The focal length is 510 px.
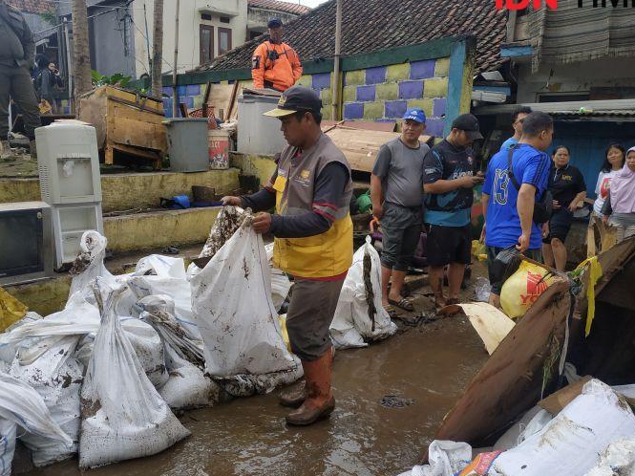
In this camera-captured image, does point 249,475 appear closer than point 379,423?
Yes

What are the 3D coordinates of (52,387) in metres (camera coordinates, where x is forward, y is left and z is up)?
(2.36, 1.25, -0.70)

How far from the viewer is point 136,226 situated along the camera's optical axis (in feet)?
15.1

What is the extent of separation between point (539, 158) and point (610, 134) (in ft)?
16.9

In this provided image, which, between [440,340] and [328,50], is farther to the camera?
[328,50]

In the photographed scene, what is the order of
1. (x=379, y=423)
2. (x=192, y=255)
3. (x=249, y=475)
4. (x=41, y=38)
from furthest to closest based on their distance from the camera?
(x=41, y=38) → (x=192, y=255) → (x=379, y=423) → (x=249, y=475)

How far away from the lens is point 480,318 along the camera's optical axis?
288cm

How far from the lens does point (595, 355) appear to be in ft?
8.56

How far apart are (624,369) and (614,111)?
526 cm

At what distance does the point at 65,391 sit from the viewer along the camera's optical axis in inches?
94.1

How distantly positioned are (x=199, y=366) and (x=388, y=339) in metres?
1.55

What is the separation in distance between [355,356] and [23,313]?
2145mm

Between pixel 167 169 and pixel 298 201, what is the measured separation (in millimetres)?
3804

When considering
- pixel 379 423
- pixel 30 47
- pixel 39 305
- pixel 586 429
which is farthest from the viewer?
pixel 30 47

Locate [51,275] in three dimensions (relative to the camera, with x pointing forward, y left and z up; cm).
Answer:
(356, 189, -27)

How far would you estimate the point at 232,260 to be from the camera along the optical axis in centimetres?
257

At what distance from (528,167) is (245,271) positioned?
2.07 meters

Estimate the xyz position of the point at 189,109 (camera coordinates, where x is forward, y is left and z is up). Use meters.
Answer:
(11.44, 2.88, 2.88)

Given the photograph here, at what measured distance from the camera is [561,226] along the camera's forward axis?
19.9 ft

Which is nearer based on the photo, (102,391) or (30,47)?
(102,391)

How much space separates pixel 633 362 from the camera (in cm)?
250

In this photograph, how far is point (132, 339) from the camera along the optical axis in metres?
2.63

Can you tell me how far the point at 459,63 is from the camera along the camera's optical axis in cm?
617
